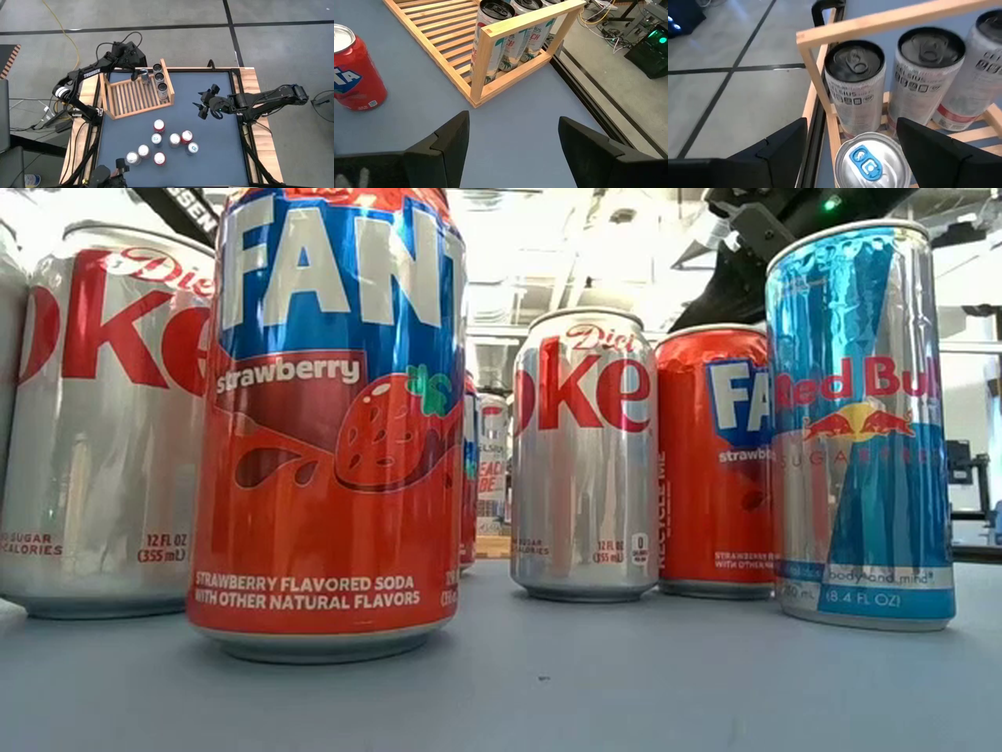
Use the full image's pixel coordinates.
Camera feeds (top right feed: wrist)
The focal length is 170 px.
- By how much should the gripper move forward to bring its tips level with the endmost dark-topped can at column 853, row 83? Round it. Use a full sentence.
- The gripper's remaining advance to be level with the endmost dark-topped can at column 853, row 83 is 4 cm.
